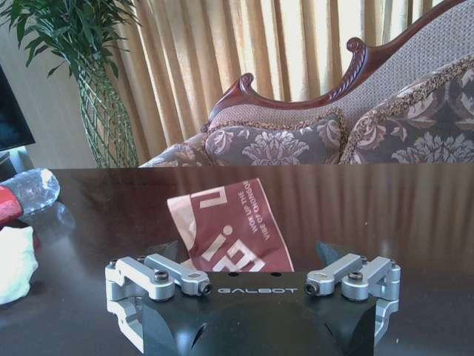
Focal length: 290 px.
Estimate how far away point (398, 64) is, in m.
1.275
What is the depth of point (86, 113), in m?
1.879
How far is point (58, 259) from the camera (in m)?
0.301
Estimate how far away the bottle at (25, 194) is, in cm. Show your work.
Real span: about 5.9 cm
Edges: (18, 174), (32, 210)
Apparent span = sqrt((32 - 18)^2 + (210 - 174)^2) = 39 px
Distance from the camera = focal length * real span / apparent span = 290 * 5.9 / 39 = 43.9 cm
